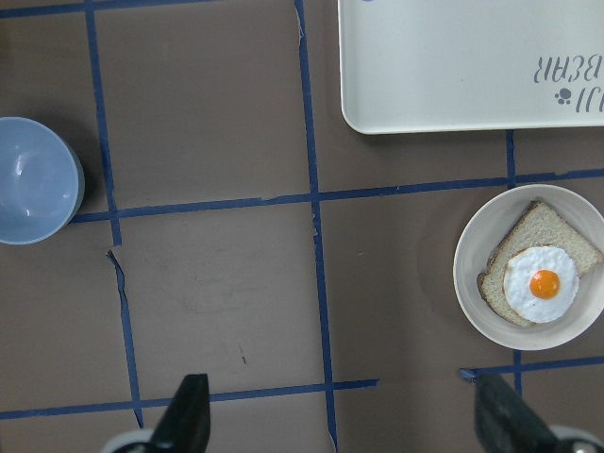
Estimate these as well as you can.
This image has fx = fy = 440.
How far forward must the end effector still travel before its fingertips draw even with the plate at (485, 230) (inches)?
Still 14.6 in.
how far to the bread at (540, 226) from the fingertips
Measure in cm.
The bread at (540, 226) is 44.6 cm away.
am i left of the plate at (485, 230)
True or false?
true
